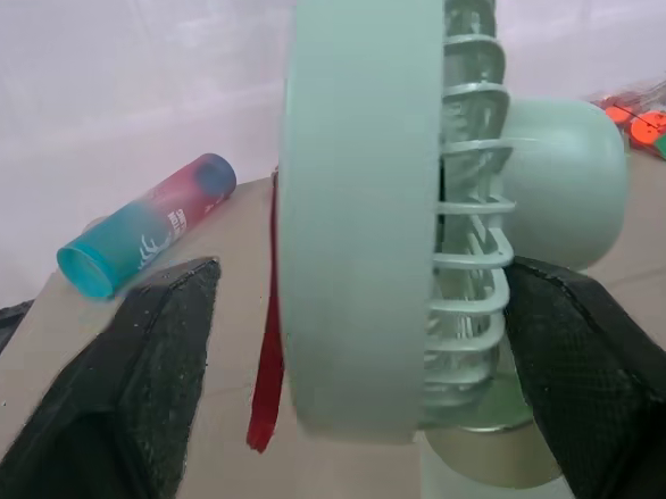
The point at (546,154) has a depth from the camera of 10 centimeters.
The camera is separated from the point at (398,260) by 7 centimeters.
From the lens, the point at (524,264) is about 8 centimeters away.
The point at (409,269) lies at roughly 7 centimeters from the camera.
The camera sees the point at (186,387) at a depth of 8 centimeters.
